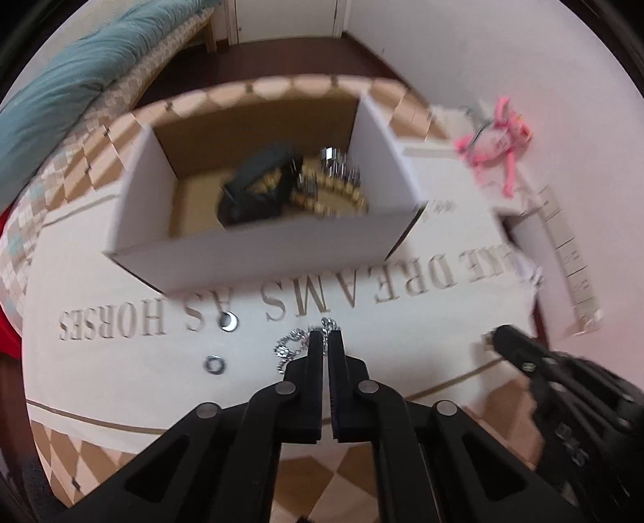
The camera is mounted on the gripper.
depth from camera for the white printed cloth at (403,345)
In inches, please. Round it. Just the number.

6

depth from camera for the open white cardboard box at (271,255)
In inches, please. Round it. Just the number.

6

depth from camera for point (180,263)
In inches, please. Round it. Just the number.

5

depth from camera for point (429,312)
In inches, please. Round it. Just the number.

7

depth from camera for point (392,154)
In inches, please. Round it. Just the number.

6

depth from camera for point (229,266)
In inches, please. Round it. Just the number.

6

